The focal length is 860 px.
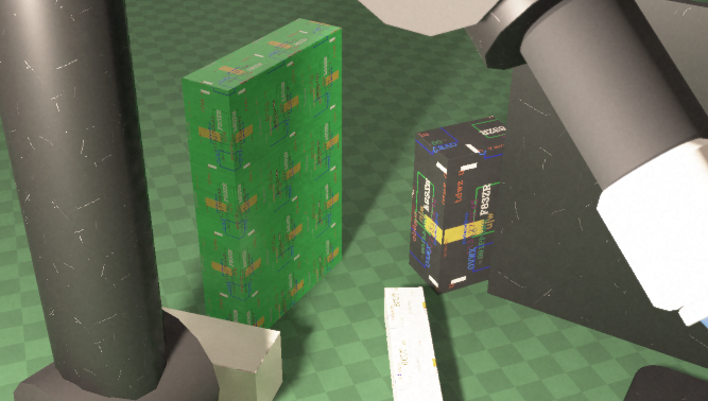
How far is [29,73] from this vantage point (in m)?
0.487

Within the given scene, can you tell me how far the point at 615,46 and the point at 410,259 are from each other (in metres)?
0.728

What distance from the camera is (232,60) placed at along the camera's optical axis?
81.6 centimetres

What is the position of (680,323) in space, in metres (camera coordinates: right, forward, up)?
(0.288, 0.744, -0.108)

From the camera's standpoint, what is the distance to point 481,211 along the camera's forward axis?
3.143ft

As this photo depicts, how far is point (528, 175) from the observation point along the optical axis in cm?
75.7

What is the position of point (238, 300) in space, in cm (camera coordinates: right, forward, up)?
(-11.8, 88.4, -10.3)

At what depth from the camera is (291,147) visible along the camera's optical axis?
0.876 metres

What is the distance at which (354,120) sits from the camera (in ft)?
4.531

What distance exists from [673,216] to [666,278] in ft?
0.072

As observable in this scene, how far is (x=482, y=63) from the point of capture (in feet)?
5.224

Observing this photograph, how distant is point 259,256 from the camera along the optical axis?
881 millimetres

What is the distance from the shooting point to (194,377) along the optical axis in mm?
665

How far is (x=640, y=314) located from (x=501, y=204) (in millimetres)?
159

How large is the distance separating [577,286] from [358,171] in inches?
20.23

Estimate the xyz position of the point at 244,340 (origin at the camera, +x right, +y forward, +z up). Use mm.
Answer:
(-104, 825, -133)
